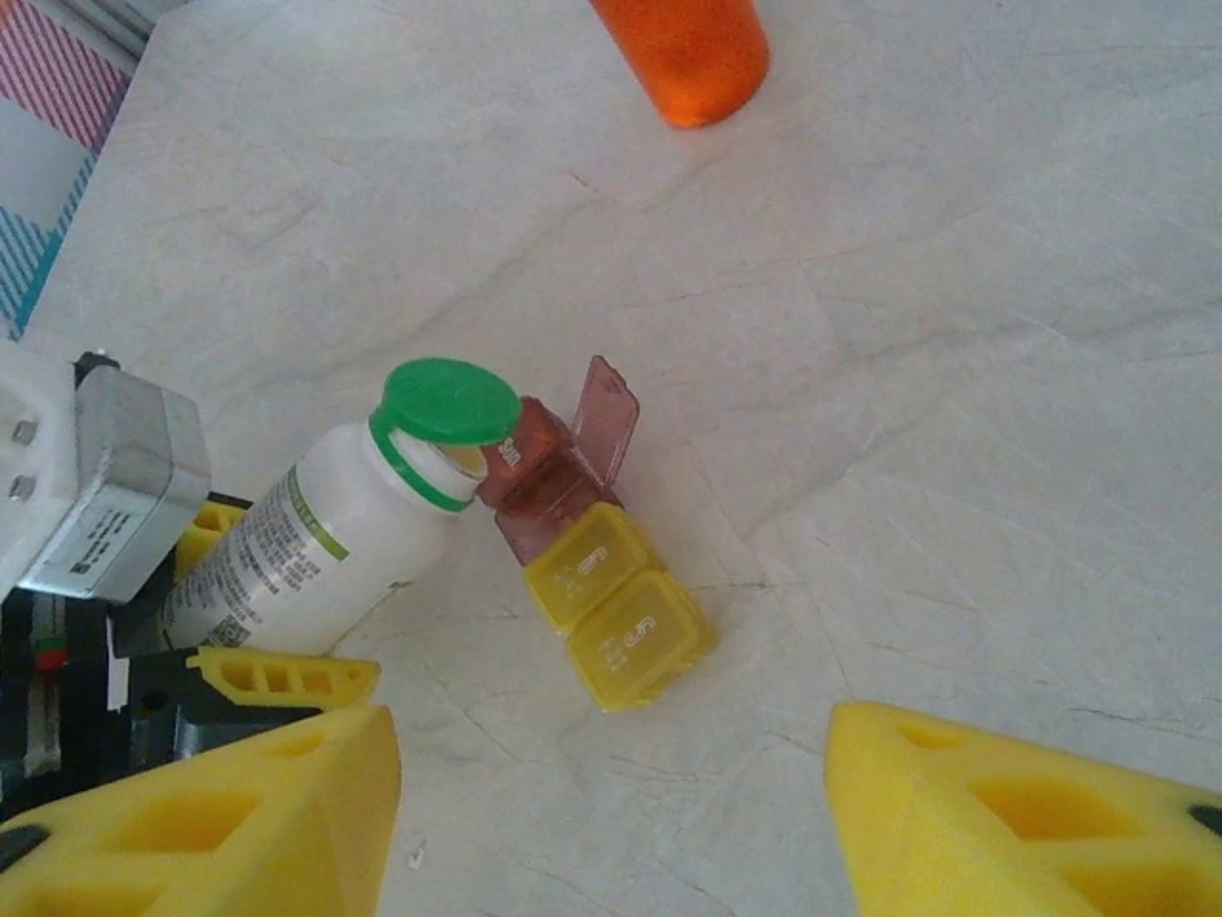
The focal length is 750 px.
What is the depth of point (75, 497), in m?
0.160
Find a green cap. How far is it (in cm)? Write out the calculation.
Pixel: (447, 402)
Opposite edges: (384, 389), (475, 446)
Size in the image = √((475 − 384)² + (446 − 389)²) = 107 px
True size ≈ 2.9 cm
Distance from the camera = focal length × true size / size in the image = 750 × 2.9 / 107 = 20.3 cm
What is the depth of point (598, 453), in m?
0.279
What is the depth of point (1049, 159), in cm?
23.7
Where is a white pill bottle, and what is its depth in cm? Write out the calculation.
Pixel: (363, 514)
Opposite edges: (233, 644), (499, 378)
Size in the image = √((499 − 233)² + (644 − 378)²) = 376 px
True size ≈ 10.7 cm
Distance from the camera = focal length × true size / size in the image = 750 × 10.7 / 376 = 21.3 cm
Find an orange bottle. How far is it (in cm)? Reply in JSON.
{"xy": [697, 52], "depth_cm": 27.7}
